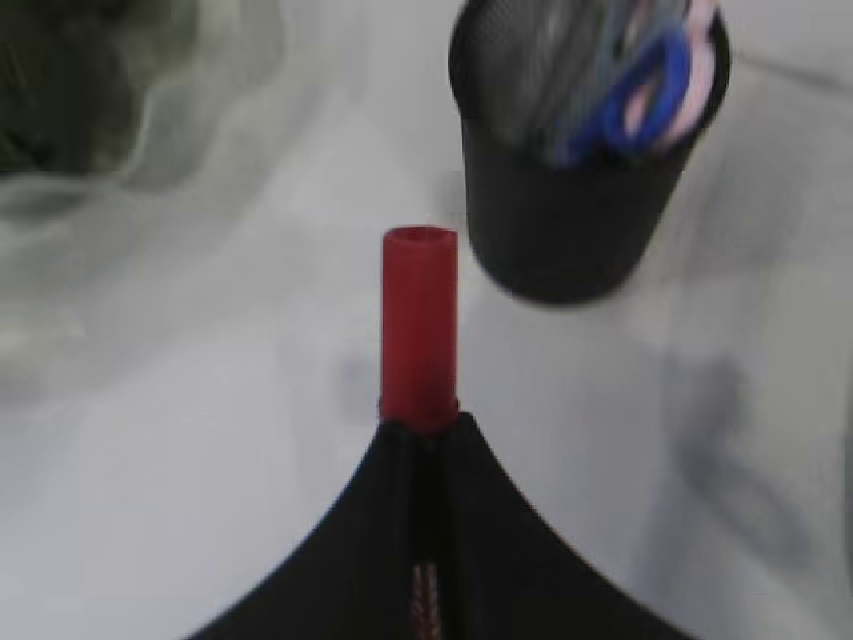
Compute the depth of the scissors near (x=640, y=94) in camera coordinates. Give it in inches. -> about 7.8 in
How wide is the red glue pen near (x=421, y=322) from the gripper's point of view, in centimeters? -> about 1.2 cm
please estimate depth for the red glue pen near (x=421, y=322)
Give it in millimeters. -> about 98 mm
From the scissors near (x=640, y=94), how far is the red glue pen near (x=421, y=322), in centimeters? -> about 13.5 cm
